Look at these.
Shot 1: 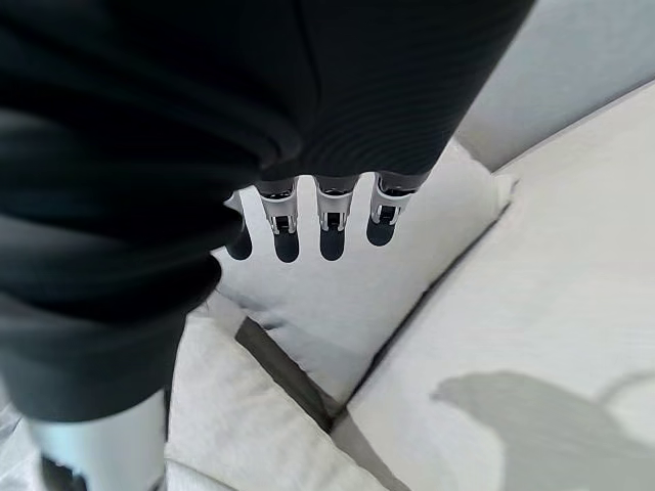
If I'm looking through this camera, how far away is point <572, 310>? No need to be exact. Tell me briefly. Looks like 12 inches.
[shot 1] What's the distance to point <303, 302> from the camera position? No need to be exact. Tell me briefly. Around 18 inches.
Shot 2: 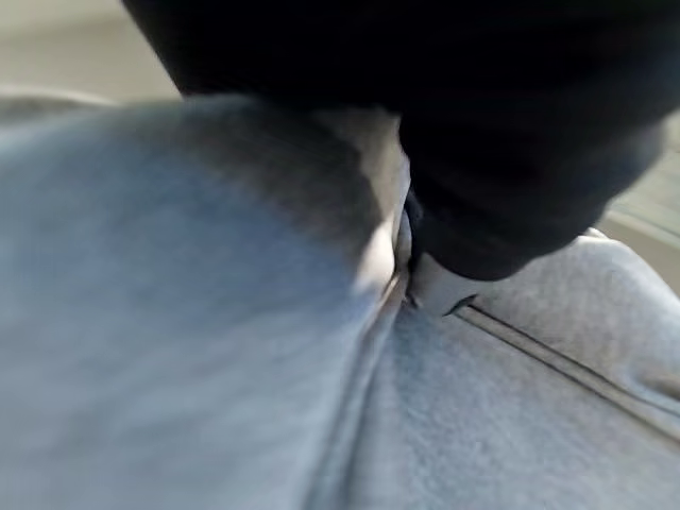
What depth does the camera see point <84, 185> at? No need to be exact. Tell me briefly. The depth is 3 inches.
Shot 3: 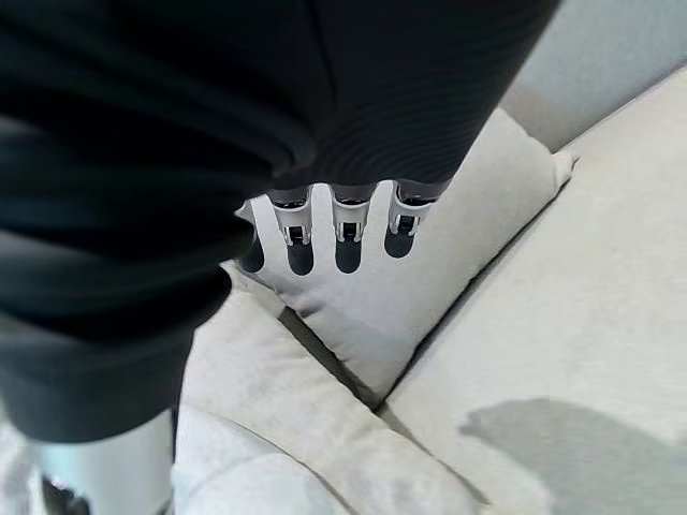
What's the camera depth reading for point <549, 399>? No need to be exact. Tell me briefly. I'd estimate 10 inches.
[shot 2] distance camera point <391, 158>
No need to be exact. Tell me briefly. That's 4 inches.
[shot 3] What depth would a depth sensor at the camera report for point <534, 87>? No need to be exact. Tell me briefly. It's about 19 inches away.
